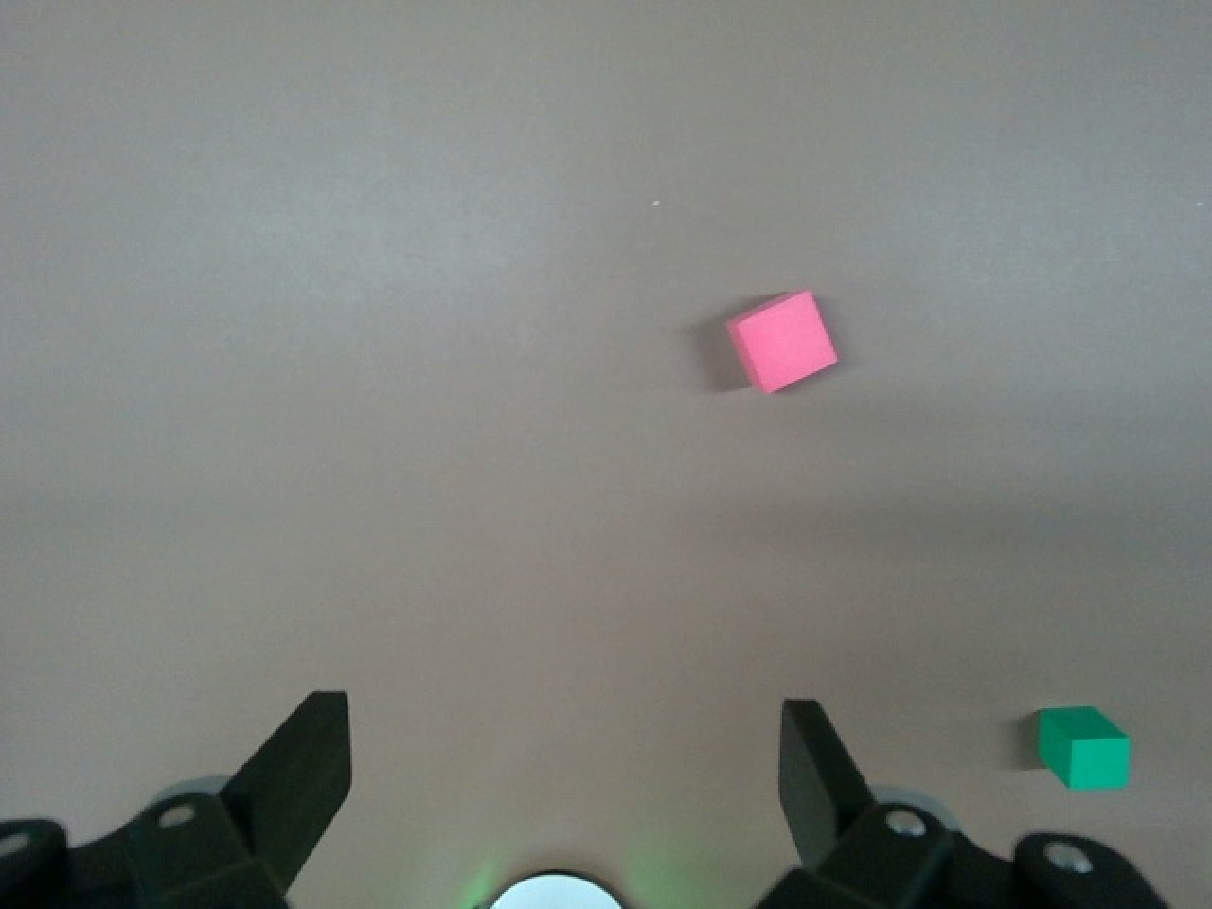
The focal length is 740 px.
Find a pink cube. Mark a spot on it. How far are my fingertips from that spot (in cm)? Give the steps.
Where the fingertips would meet: pixel (565, 740), depth ≈ 16.4 cm
Pink cube: pixel (781, 339), depth ≈ 55.6 cm
Ahead = object depth - fingertip depth = 55.6 - 16.4 = 39.2 cm
Right of the fingertips ≈ 13.9 cm
Down from the fingertips ≈ -15.5 cm
Total distance = √(ahead² + right² + down²) = √(39.2² + 13.9² + (-15.5)²) = 44.4 cm
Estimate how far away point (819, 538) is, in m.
0.65
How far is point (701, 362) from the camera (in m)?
0.62
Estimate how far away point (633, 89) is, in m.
0.57
